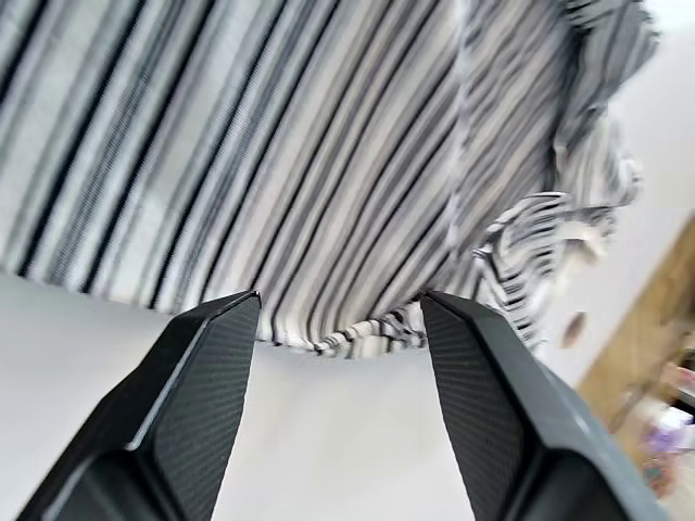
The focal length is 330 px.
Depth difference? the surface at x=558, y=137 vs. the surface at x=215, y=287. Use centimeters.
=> 8.6 centimeters.
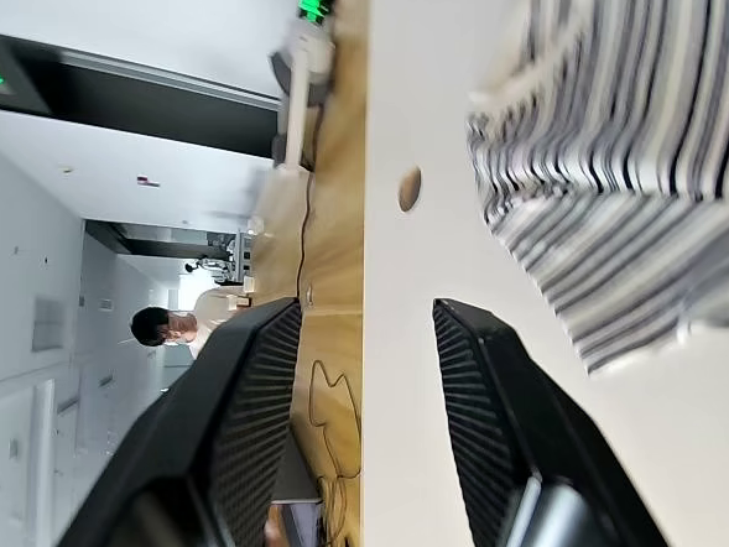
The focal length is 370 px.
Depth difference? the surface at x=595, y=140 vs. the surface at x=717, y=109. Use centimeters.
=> 4.1 centimeters.
